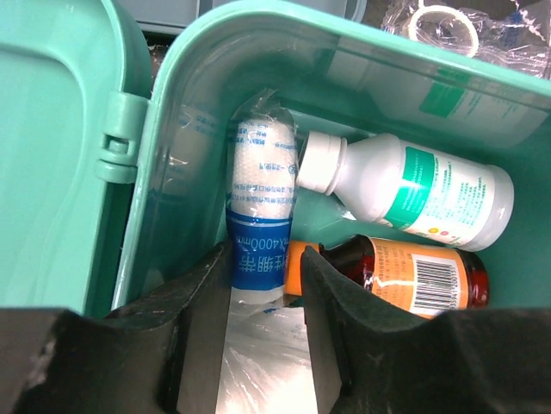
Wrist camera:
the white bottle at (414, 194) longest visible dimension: 99 mm
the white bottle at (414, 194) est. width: 38 mm
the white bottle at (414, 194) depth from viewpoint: 150 mm
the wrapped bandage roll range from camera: 153 mm
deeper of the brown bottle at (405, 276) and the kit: the brown bottle
